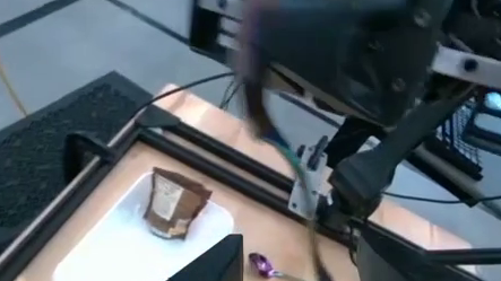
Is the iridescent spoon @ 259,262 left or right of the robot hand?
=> left
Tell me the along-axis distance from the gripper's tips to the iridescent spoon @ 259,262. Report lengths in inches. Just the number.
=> 14.8
